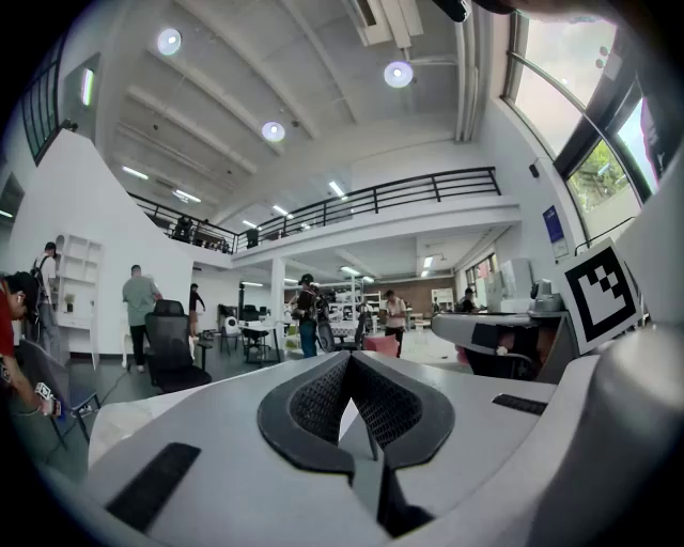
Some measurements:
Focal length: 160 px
Which one's further back, the spot at pixel x=337, y=219 or the spot at pixel x=375, y=208?
the spot at pixel x=337, y=219
Please tell me the depth of the spot at pixel x=475, y=201 as seen from the camera. [m]
2.22 m
How far does the camera sit from the spot at pixel x=208, y=299? [m]
4.43 m
distance the spot at pixel x=422, y=167 and the spot at pixel x=440, y=272
[m]
4.51 m
From where the camera is, is the spot at pixel x=440, y=272 the more distant one compared to the spot at pixel x=422, y=167?
yep
From the camera, how far is the spot at pixel x=277, y=165? [m]
4.60 m
